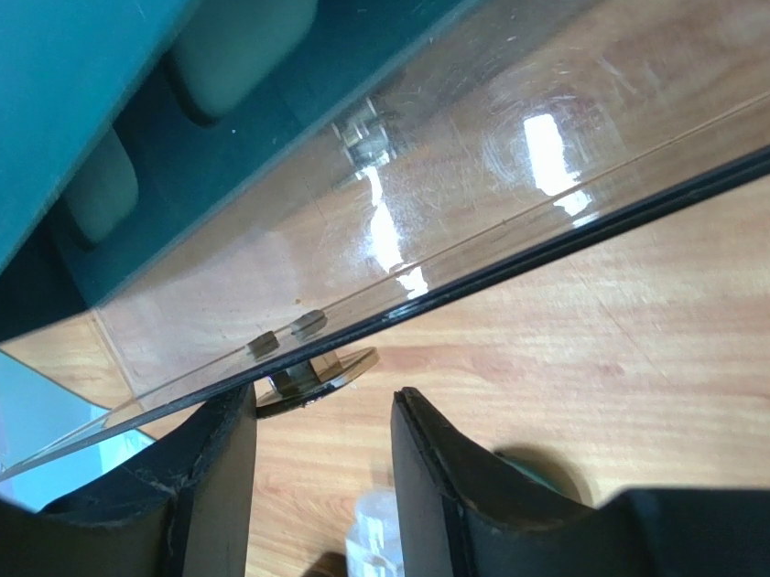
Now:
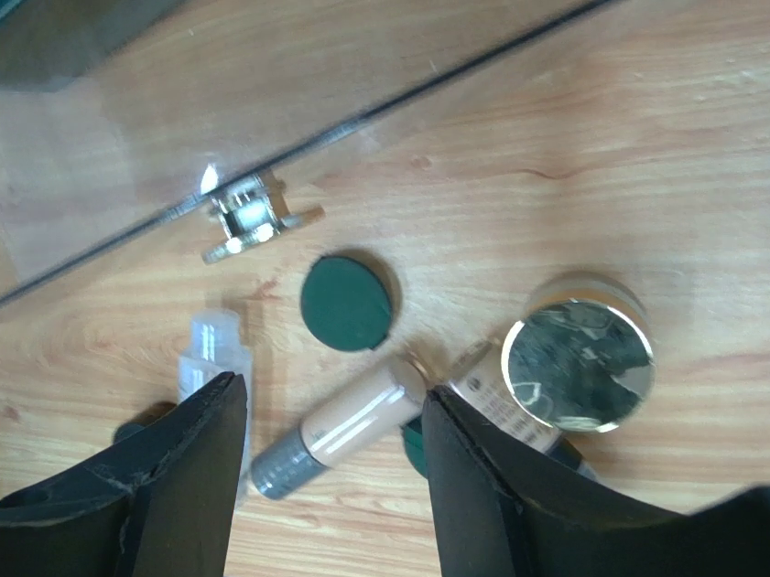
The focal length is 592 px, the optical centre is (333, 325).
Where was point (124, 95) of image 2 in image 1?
[275, 270]
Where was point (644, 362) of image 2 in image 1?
out of view
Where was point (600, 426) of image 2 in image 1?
out of view
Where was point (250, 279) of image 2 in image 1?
hidden
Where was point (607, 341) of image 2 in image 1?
out of view
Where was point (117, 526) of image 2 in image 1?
on the gripper
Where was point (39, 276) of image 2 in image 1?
hidden
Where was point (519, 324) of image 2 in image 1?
out of view
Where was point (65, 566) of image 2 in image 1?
on the gripper
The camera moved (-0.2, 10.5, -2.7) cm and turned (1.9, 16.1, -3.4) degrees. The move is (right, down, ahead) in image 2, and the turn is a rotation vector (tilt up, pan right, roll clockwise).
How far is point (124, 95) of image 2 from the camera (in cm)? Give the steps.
In image 1: (275, 270)
Lens distortion: small
With the camera's turn undone = (275, 270) rotated by (-1.9, -16.1, 3.4) degrees = (101, 278)
Disparity in y = 278 − 95 = 183 px
Pixels from centre = 278 − 325 = -47 px
Depth = (focal length × move down − pixels from centre × move ahead) / disparity = (592 × 10.5 − (-47) × (-2.7)) / 183 = (6216 − 126.9) / 183 = 6089.1 / 183 = 33.3 cm
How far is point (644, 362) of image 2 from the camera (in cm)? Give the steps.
In image 1: out of view, so can't triangulate
Depth by eye ≈ 21.4 cm
